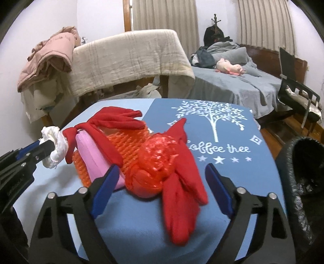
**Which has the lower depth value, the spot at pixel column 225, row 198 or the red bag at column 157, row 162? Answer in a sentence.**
Looking at the spot at pixel column 225, row 198 and the red bag at column 157, row 162, what sits nearer the lens is the spot at pixel column 225, row 198.

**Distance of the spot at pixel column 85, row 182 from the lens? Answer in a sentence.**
The estimated depth of the spot at pixel column 85, row 182 from the camera is 14.7 cm.

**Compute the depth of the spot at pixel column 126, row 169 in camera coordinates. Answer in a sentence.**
The picture puts the spot at pixel column 126, row 169 at a depth of 16.0 cm.

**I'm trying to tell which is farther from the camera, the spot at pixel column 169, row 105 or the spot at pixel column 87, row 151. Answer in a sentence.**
Comparing the spot at pixel column 169, row 105 with the spot at pixel column 87, row 151, the object at greater depth is the spot at pixel column 169, row 105.

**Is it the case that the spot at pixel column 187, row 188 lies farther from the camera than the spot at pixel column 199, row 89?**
No

